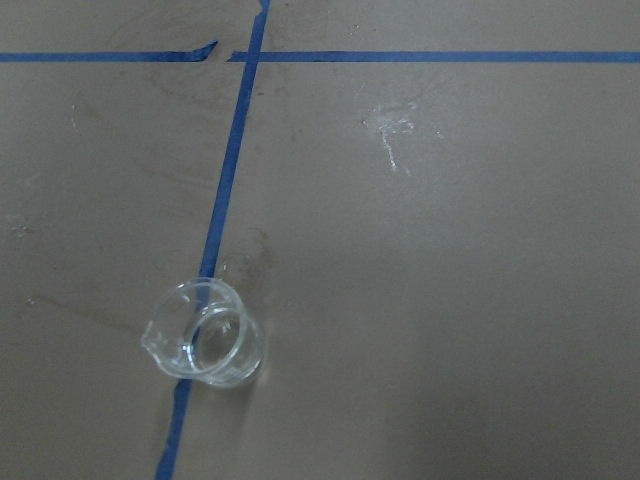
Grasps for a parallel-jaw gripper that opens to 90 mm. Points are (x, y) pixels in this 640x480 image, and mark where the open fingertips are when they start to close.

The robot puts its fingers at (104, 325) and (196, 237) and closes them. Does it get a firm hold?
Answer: No

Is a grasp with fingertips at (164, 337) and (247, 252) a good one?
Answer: No

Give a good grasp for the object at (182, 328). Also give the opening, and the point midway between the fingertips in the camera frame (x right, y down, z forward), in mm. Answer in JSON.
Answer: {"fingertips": [[167, 393], [245, 275]], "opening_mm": 83, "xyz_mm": [-69, 57, 283]}

